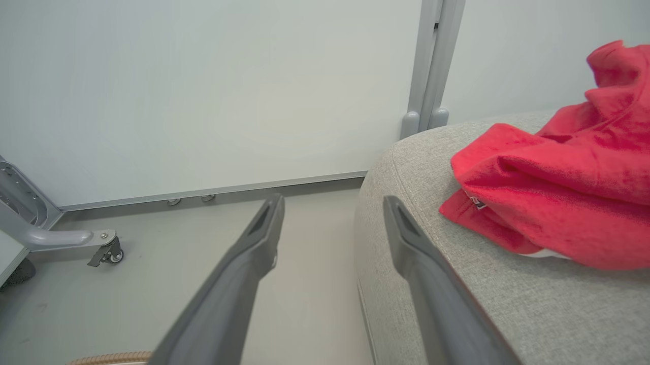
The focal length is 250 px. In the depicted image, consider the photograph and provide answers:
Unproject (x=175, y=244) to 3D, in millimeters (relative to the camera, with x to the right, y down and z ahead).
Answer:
(-371, 157, 620)

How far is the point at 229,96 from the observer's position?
50.1 cm

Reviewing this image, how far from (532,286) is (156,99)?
2.033 feet

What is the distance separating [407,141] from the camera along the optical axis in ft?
1.031

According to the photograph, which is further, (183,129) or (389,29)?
(183,129)

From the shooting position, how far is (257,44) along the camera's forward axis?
44.7 cm

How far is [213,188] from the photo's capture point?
0.649 metres

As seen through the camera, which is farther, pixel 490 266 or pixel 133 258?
pixel 133 258

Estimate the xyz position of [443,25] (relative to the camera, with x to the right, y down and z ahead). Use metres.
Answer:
(0.224, -0.296, 0.459)

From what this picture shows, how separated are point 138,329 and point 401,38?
757mm

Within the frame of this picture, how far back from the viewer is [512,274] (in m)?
0.159

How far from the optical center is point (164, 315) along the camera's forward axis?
0.490 meters

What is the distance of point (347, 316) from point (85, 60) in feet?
2.208

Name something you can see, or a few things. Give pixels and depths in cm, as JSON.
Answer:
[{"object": "seat", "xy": [532, 304], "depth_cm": 14.4}, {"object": "red garment", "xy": [558, 192], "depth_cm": 13.1}, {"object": "caster", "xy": [117, 256], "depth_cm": 57.9}]

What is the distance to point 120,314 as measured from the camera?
49.8 centimetres

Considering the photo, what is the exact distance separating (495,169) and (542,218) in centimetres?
3.6

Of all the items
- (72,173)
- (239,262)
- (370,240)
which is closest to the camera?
(239,262)

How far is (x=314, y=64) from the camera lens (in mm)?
477
